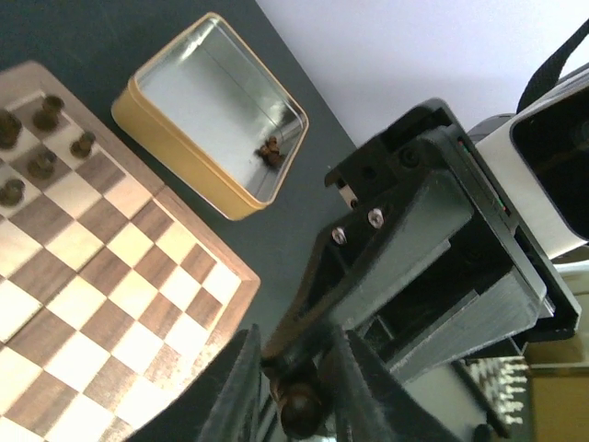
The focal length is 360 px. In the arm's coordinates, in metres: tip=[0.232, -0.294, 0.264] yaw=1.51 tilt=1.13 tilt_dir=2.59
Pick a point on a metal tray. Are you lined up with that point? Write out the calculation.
Metal tray: at (207, 85)
Going straight down, the gripper lands at: (298, 347)
Error right in the image ≈ 0.073 m (measured parallel to the ground, though from here the point appears left of the landing spot)
Error up in the image ≈ 0.350 m
Image right, in the arm's axes = (cos(yaw), sin(yaw)) = (cos(1.51), sin(1.51)) = (0.061, 0.998)
Image up, in the arm's axes = (-sin(yaw), cos(yaw)) = (-0.998, 0.061)
Move = error right × image right + error up × image up = 0.073 × (0.061, 0.998) + 0.350 × (-0.998, 0.061) = (-0.345, 0.094) m
Goal = tip + move = (0.232, -0.294) + (-0.345, 0.094) = (-0.113, -0.200) m
Distance to move = √((-0.345)² + 0.094²) = 0.358 m
Lined up (within 0.02 m)? 0.358 ≥ 0.02, so no
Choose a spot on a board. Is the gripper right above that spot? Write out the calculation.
Board: at (123, 294)
Going straight down, the gripper lands at: (298, 347)
Error right in the image ≈ 0.026 m (measured parallel to the ground, though from here the point appears left of the landing spot)
Error up in the image ≈ 0.066 m
Image right, in the arm's axes = (cos(yaw), sin(yaw)) = (cos(1.51), sin(1.51)) = (0.061, 0.998)
Image up, in the arm's axes = (-sin(yaw), cos(yaw)) = (-0.998, 0.061)
Move = error right × image right + error up × image up = 0.026 × (0.061, 0.998) + 0.066 × (-0.998, 0.061) = (-0.064, 0.030) m
Goal = tip + move = (0.232, -0.294) + (-0.064, 0.030) = (0.168, -0.264) m
Distance to move = √((-0.064)² + 0.030²) = 0.071 m
Lined up (within 0.02 m)? 0.071 ≥ 0.02, so no
